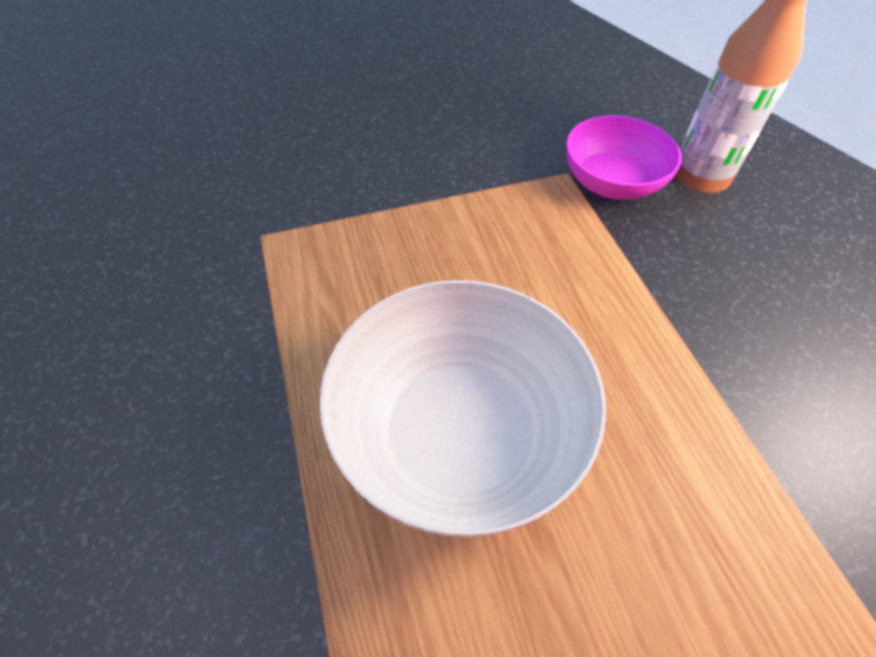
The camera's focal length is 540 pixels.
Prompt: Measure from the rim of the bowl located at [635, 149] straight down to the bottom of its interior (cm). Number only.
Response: 3.0

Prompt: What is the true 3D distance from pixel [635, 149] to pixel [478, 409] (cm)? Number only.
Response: 33.5

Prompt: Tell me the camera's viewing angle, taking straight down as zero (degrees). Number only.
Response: 35

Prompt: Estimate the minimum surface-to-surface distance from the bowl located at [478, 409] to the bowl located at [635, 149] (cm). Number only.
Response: 17.5

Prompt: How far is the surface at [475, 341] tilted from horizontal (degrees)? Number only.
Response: 43

